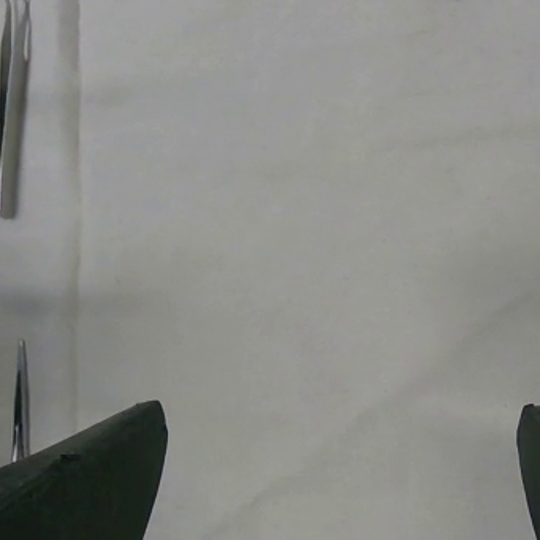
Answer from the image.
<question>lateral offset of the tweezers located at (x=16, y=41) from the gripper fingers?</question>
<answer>left by 0.175 m</answer>
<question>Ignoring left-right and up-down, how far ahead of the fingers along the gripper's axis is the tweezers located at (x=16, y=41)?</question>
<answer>0.241 m</answer>
